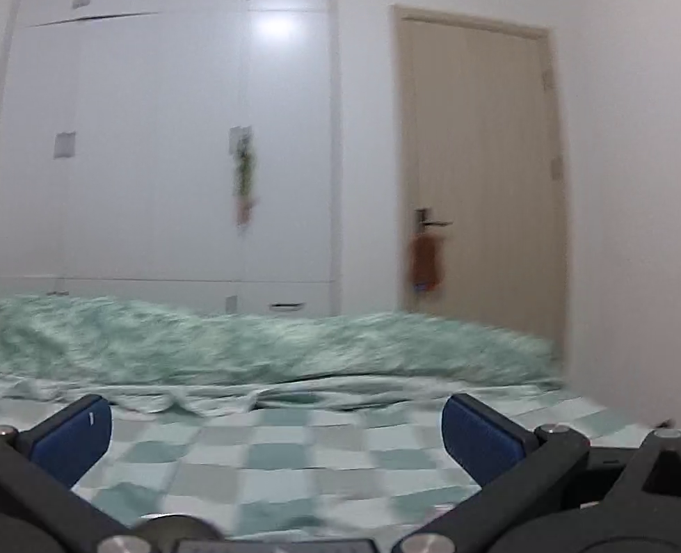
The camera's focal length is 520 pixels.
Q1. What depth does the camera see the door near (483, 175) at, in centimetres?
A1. 250.4

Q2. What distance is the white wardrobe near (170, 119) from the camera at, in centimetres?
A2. 229.6

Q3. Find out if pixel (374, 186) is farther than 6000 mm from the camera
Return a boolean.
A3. False

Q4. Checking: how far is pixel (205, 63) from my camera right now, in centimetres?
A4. 232.1

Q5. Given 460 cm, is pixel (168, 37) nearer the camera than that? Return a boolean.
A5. True

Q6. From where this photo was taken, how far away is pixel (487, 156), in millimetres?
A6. 2509

